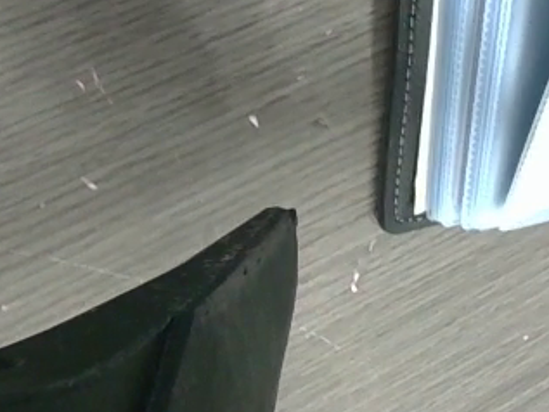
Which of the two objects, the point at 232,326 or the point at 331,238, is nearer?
the point at 232,326

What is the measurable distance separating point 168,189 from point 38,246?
0.027 m

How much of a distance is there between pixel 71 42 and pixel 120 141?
22mm

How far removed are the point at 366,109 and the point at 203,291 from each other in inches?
3.02

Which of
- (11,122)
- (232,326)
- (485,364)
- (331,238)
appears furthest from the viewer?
(485,364)

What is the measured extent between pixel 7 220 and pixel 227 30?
57 mm

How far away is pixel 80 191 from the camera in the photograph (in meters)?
0.163

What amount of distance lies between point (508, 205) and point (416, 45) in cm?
5.0

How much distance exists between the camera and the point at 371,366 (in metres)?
0.218

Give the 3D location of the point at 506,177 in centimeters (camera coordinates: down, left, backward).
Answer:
(-0.7, -5.6, -17.6)

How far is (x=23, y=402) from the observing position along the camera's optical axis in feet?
0.204

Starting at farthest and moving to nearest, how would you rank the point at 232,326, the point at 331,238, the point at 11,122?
the point at 331,238 → the point at 11,122 → the point at 232,326

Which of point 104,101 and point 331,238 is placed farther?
point 331,238

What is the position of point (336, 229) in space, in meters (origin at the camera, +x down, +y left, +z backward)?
(0.006, -0.016, -0.187)

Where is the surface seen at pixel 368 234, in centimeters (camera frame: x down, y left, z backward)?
(0.7, -2.4, -19.1)

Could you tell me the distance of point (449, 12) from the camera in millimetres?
153

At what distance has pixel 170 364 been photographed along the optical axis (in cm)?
8.9

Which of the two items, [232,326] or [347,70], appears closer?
[232,326]

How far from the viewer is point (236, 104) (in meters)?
0.161

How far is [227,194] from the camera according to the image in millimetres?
173

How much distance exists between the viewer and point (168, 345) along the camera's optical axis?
0.295ft

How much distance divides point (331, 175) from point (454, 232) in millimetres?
44

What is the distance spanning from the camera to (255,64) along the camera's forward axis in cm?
15.6
